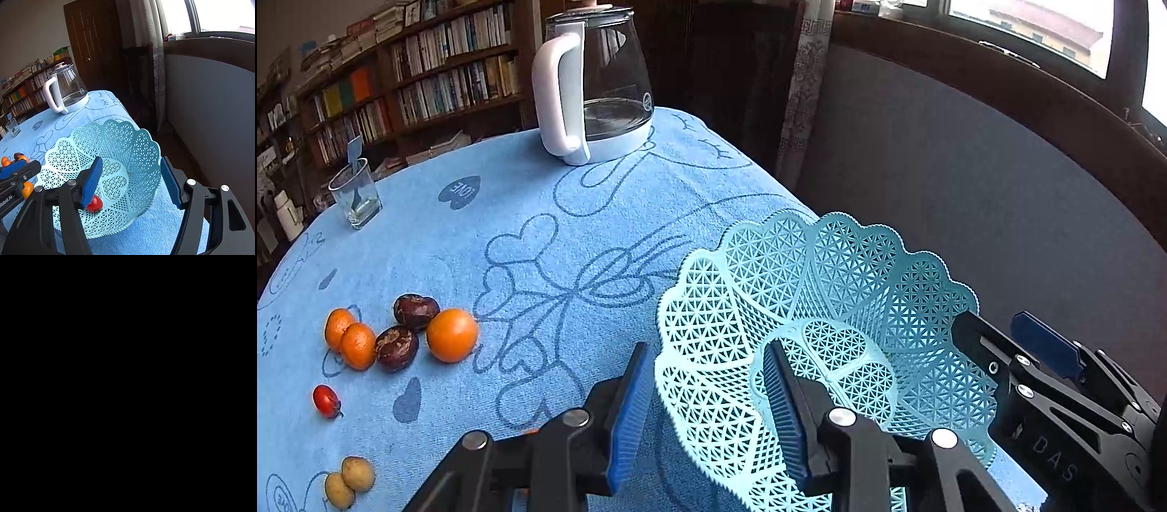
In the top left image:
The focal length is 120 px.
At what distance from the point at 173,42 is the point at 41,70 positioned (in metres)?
1.795

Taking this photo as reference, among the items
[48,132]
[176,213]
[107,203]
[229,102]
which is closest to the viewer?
[176,213]

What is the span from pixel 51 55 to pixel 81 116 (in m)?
1.773

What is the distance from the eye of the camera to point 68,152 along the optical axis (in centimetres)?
23.0

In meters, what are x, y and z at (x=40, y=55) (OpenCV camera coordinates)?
(-1.387, -1.138, 1.281)

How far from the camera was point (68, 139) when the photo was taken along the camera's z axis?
0.235 meters

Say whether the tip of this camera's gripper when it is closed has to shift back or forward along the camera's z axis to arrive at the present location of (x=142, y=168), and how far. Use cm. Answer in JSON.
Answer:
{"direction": "forward", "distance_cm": 5.7}

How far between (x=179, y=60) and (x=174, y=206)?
0.862 metres

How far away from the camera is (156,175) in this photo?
0.145m

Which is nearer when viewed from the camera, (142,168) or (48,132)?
(142,168)

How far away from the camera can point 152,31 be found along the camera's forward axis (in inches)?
28.68

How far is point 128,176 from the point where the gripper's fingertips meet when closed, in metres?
0.082

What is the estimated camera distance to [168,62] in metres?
0.835

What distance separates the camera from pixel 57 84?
375 millimetres

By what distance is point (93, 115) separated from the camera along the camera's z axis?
37.6cm

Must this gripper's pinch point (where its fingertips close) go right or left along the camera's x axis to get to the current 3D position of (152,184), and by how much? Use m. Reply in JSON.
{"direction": "right", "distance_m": 0.027}

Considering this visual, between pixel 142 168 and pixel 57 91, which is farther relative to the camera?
pixel 57 91

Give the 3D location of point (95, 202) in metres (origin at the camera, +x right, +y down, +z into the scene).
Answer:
(-0.045, 0.103, 0.140)

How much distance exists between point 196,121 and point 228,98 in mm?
339

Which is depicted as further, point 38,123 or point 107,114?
point 38,123

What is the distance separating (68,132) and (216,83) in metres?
0.664

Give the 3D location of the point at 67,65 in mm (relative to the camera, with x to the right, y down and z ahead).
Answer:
(-243, -251, 393)

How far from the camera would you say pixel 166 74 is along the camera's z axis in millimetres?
939

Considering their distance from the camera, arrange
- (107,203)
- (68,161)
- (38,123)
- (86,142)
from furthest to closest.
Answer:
1. (38,123)
2. (86,142)
3. (68,161)
4. (107,203)

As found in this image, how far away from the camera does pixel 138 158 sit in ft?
0.665

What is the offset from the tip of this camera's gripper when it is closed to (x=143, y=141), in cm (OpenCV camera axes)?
(2.3, -1.4, 7.1)

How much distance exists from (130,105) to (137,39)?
781 mm
